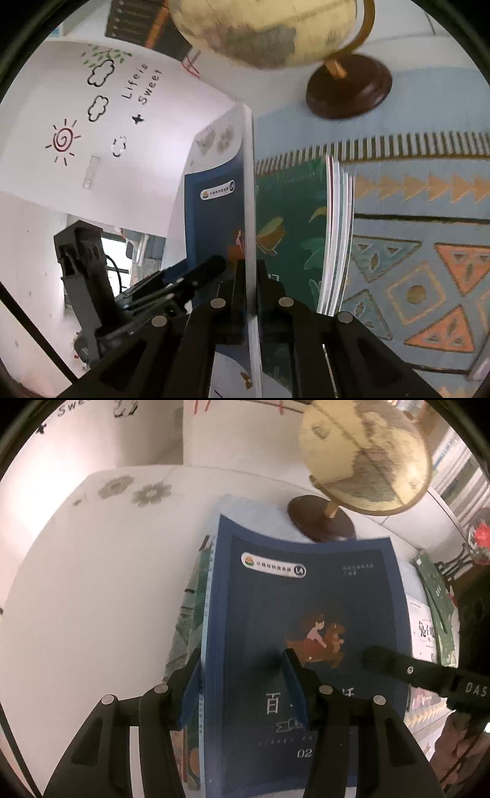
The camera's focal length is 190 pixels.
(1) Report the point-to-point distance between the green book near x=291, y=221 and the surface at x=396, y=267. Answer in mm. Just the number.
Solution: 110
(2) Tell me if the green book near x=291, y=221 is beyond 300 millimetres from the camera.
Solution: no
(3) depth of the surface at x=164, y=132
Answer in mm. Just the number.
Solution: 1331
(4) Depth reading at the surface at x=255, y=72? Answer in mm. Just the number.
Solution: 321
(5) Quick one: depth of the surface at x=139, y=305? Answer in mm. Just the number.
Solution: 121
